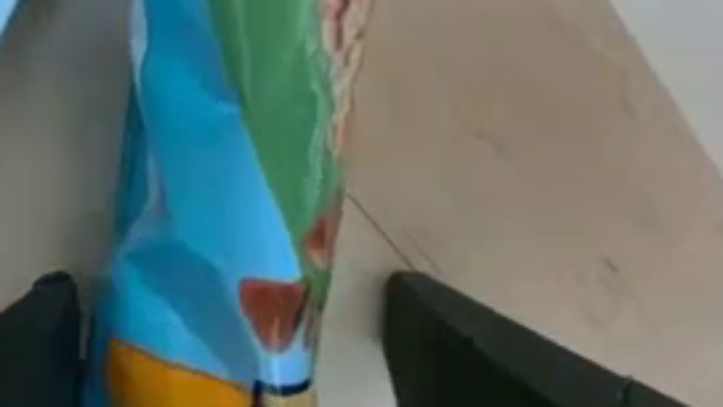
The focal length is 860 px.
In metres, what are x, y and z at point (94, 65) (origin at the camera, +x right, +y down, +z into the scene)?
(-0.031, -0.016, 0.097)

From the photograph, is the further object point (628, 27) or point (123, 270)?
point (628, 27)

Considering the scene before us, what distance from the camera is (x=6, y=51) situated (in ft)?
0.31

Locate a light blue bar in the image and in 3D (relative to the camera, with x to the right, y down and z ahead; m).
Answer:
(229, 179), at (-0.012, -0.002, 0.076)

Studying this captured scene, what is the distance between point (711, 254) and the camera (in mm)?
116

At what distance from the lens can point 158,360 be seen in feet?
0.28

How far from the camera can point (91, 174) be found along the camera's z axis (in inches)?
3.95

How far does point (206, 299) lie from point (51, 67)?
3.6 centimetres

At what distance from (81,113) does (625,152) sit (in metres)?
0.06

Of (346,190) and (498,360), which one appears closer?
(498,360)

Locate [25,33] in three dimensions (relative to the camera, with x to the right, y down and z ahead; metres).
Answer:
(-0.038, -0.020, 0.094)

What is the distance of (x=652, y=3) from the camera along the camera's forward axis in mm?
106

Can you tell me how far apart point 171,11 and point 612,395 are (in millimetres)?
50

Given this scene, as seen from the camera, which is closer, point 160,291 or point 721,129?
point 160,291

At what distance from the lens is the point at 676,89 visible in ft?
0.36

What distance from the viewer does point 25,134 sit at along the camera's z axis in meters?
0.10

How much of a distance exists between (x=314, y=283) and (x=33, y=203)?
0.129ft

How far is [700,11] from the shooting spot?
10.7 cm
